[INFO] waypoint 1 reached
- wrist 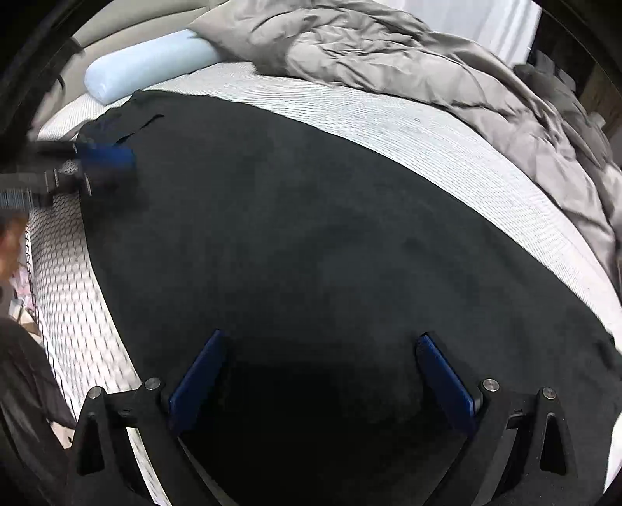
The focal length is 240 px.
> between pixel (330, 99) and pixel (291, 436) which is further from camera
pixel (330, 99)
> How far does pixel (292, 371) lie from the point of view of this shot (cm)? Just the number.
11.6
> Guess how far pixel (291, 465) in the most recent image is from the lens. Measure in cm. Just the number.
9.2
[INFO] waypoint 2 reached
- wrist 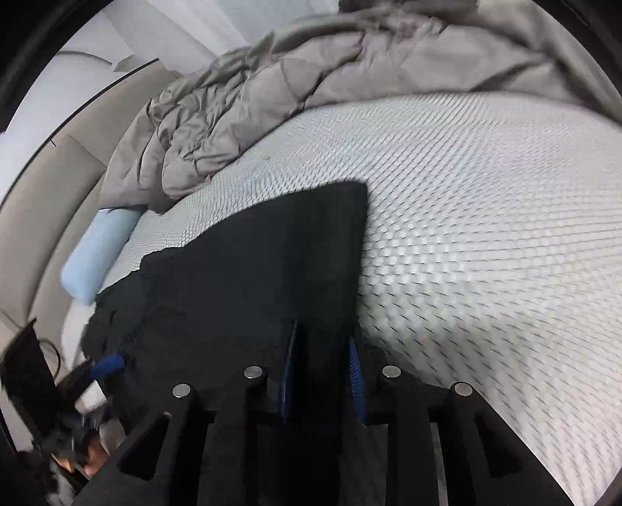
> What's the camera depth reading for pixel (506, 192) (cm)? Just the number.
16.0
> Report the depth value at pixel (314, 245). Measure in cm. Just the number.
19.0
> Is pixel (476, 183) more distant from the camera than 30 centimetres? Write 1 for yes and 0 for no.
0
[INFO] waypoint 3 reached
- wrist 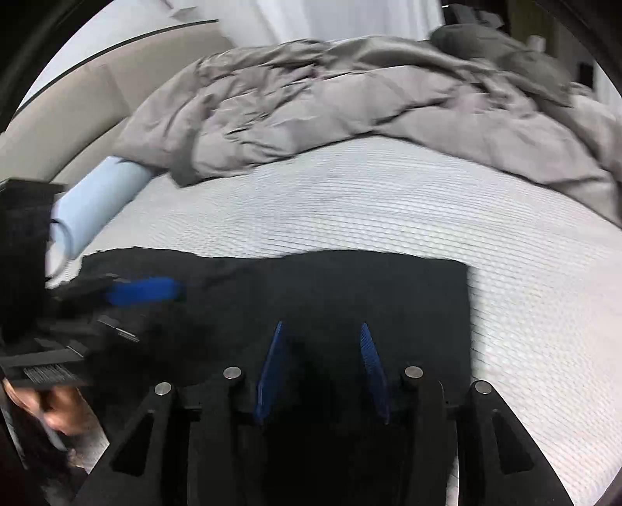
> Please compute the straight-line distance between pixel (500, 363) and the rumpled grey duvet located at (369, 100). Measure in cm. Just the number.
45.5
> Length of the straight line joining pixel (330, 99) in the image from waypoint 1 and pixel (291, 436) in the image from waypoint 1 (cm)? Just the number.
46.9
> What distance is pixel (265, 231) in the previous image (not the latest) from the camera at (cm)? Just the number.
21.5
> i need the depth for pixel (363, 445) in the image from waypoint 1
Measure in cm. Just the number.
9.9
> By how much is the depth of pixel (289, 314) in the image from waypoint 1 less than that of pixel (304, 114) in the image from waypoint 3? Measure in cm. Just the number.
26.2
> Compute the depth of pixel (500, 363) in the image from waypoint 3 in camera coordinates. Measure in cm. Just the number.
13.9
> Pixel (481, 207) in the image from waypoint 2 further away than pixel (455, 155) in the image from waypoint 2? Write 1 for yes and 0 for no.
0
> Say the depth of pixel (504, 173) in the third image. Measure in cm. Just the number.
28.6
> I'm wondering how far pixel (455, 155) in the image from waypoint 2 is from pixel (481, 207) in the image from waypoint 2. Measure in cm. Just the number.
8.3
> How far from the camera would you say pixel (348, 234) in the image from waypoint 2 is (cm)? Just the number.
18.8
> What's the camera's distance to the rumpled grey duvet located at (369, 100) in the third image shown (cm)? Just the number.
36.5
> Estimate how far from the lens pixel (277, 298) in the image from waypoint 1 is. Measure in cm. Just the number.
12.7
